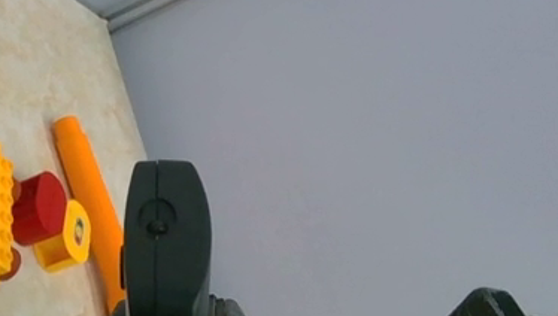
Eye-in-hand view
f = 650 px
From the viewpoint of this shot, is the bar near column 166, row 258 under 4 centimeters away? No
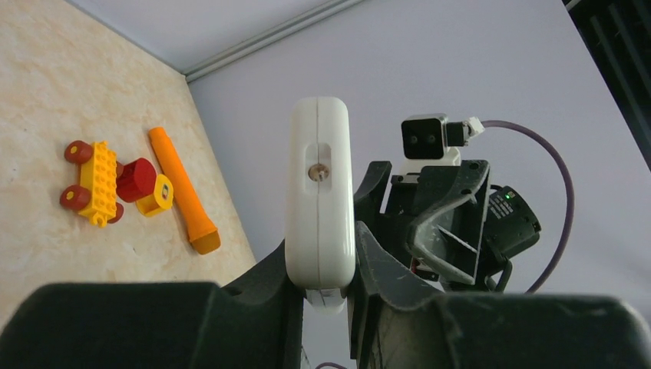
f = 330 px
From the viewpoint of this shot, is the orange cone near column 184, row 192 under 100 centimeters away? Yes
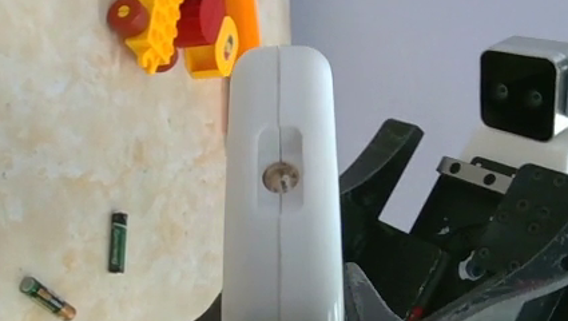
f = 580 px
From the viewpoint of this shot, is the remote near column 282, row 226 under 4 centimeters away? No
